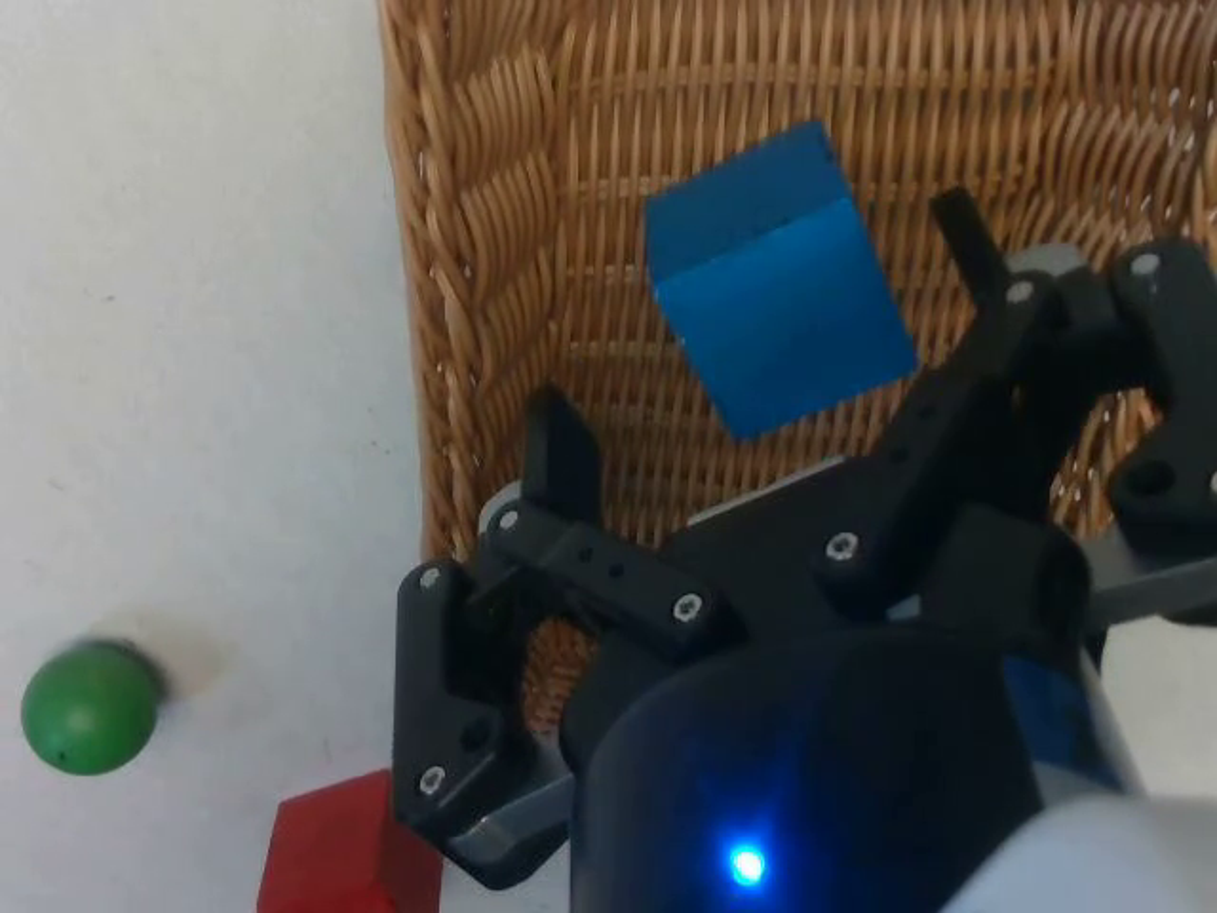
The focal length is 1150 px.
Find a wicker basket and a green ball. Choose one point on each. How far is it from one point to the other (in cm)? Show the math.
Wicker basket: pixel (476, 231), depth ≈ 27.0 cm
Green ball: pixel (88, 706), depth ≈ 38.3 cm
Gap in the image plane ≈ 19.3 cm
Depth gap = 38.3 − 27.0 = 11.3 cm
Total distance = √(gap in the image plane² + depth gap²) = √(19.3² + 11.3²) = 22.4 cm
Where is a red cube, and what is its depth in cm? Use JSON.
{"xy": [354, 849], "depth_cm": 42.9}
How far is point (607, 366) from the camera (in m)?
0.338
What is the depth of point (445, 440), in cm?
29.4
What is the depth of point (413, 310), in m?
0.273
